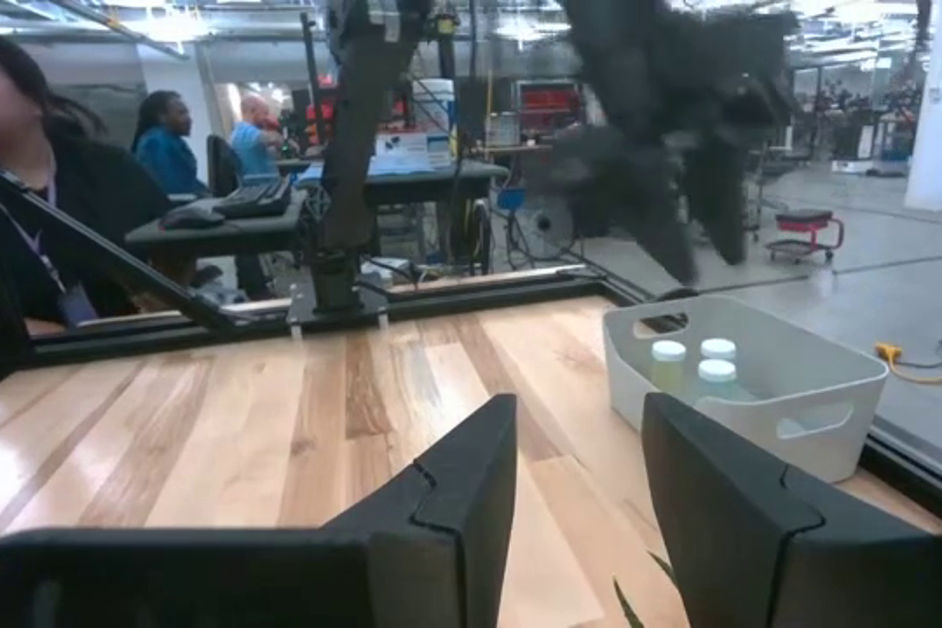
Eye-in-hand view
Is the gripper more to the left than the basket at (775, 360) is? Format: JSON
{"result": true}
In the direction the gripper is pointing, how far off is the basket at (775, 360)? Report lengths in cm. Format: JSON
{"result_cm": 34.6}
